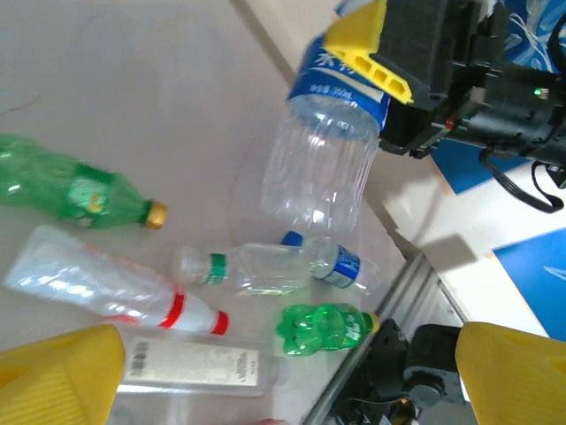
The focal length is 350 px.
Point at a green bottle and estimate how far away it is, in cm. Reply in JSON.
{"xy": [46, 181], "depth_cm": 30.2}
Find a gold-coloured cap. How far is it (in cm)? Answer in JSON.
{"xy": [156, 219], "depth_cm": 36.2}
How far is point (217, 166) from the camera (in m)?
0.493
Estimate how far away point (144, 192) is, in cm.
41.1
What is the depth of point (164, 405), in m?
0.334
